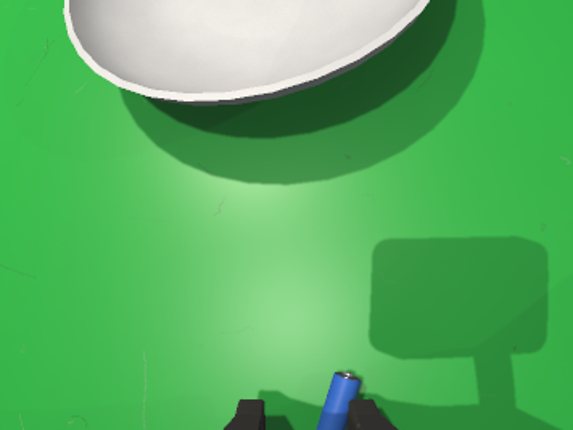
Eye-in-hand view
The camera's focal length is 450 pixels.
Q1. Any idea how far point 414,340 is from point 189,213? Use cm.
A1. ~10.5 cm.

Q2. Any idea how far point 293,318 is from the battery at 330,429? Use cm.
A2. ~4.5 cm.

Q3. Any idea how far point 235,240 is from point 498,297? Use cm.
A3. ~10.6 cm.

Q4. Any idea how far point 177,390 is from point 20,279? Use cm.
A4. ~10.1 cm.

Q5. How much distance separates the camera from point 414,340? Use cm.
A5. ~15.8 cm.

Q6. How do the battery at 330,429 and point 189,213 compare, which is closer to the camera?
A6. The battery at 330,429.

